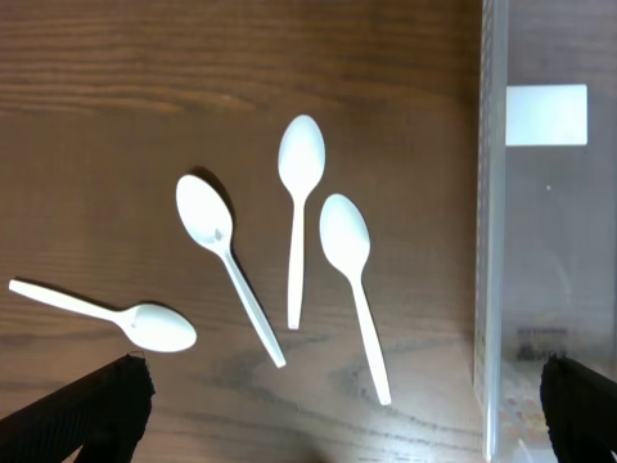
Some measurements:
Prompt: How far must the arm move sideways so the gripper is aligned with the spoon at (160, 329) in inches? Number only. Positive means right.
Response: -5.8

Prompt: Is the gripper going to be short of the white plastic utensil at (302, 154) even after moving 21 inches in the direction it points? Return a boolean.
Response: False

Prompt: How far ahead of the fingertips, in the direction they point, is the spoon at (160, 329) in inches? Number only.
Response: 7.9

Prompt: How far to the left or right of where the gripper is pointing is the white plastic utensil at (302, 154) in inches? Number only. Count right as positive.
Response: -1.2

